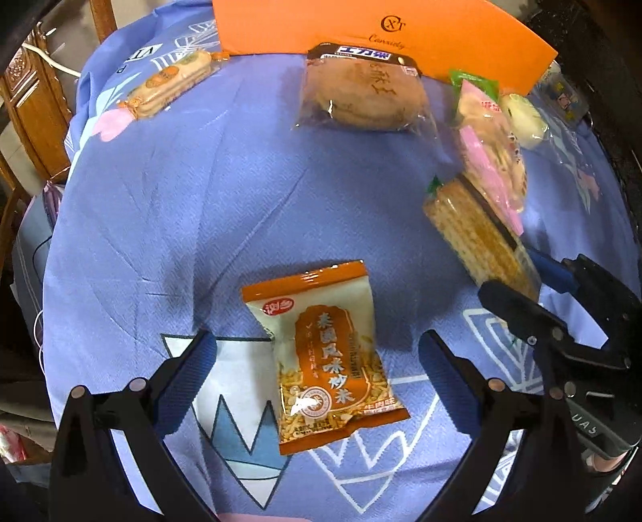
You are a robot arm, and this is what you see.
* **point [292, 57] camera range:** 17 centimetres.
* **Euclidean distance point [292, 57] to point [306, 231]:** 18 centimetres.
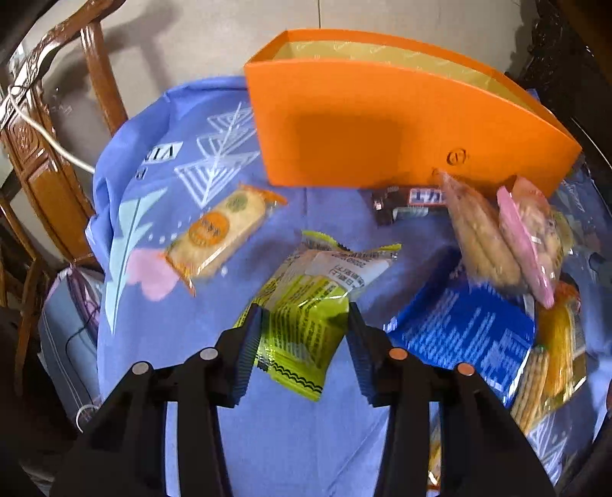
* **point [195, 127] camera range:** 29 centimetres.
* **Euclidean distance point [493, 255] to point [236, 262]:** 18 centimetres.
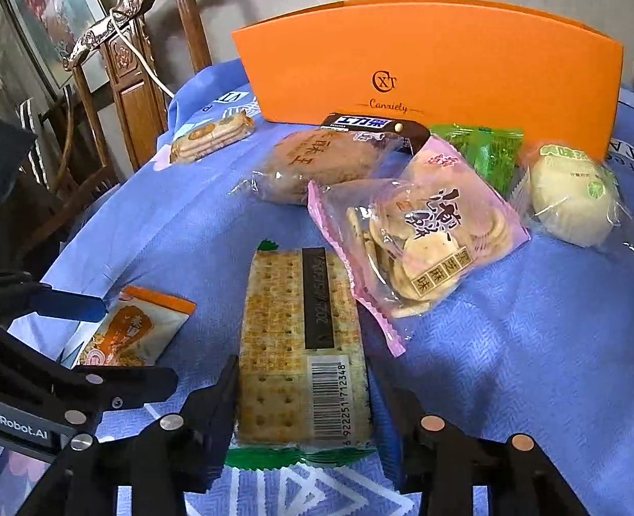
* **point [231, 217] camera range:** 22 centimetres.
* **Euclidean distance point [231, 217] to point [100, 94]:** 112 centimetres.
